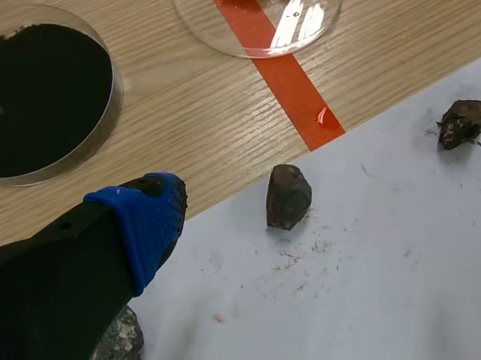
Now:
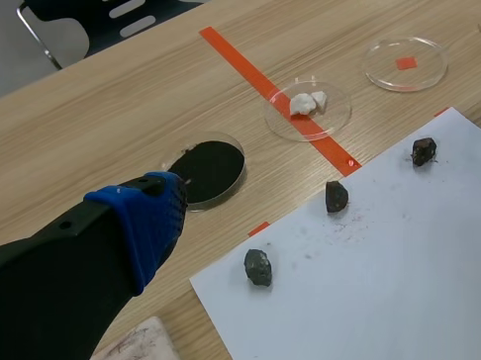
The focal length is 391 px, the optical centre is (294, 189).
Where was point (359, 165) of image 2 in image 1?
[341, 130]
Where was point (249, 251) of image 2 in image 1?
hidden
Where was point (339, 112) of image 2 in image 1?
[319, 3]
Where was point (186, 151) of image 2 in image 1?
out of view
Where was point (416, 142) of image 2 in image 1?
[456, 106]
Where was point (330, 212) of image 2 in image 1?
[272, 226]
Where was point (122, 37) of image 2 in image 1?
out of view
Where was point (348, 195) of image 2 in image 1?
[312, 196]
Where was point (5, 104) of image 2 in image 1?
out of view
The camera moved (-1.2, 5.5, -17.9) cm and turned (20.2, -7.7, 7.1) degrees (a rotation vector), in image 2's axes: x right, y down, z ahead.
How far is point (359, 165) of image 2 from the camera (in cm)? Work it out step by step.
Match in image 1: (341, 130)
Lens distortion: small
Without the rotation = (341, 130) rotated by (-20.2, 7.7, -7.1) degrees = (397, 261)
Parallax in y = 261 - 165 = 96 px
Pixels from centre = 261 - 189 = 72 px
Depth = (focal length × move down - pixels from centre × move ahead) / parallax = (391 × 5.5 - 72 × (-17.9)) / 96 = (2150.5 - (-1288.8)) / 96 = 3439.3 / 96 = 35.8 cm
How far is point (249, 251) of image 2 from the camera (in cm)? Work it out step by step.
Match in image 1: hidden, so can't triangulate
Estimated depth ≈ 30.4 cm
